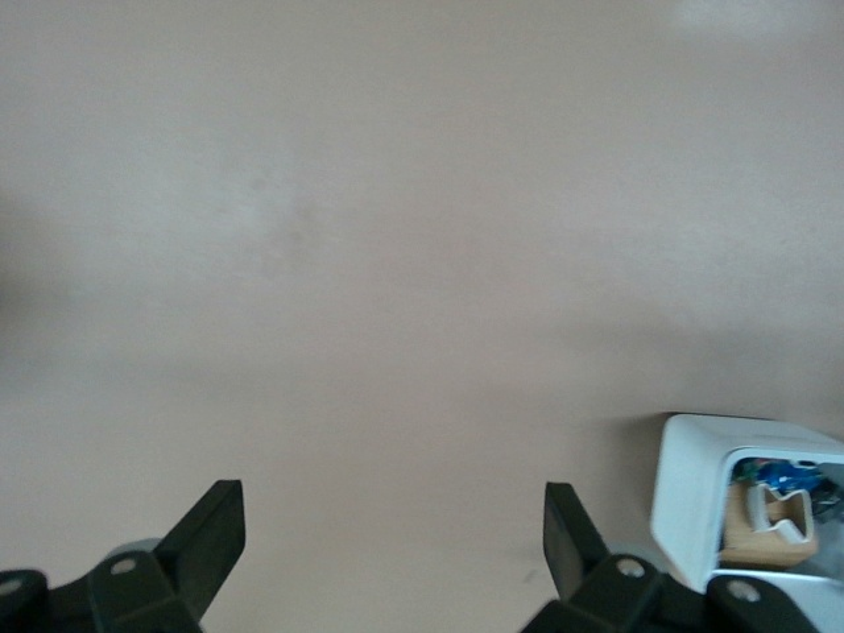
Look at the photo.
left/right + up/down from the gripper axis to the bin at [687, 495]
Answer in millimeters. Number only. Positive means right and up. (247, -120)
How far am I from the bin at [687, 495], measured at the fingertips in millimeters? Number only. 398
